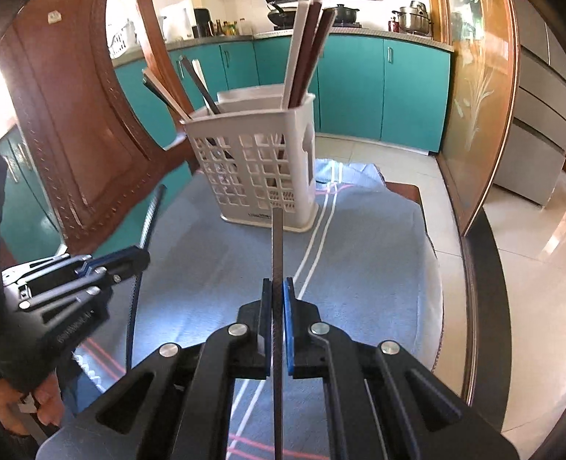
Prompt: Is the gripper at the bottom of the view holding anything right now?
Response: Yes, it is holding a long, thin, dark stick upright between its jaws.

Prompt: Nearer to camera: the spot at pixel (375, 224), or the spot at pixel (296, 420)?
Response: The spot at pixel (296, 420)

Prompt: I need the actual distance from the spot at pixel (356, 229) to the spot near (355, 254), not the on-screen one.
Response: Roughly 3.6 centimetres

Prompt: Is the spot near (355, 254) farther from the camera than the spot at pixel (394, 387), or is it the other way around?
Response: The spot near (355, 254)

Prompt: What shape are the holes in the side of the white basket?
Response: The holes are roughly rectangular, arranged in rows.

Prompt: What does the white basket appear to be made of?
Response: It appears to be made of plastic.

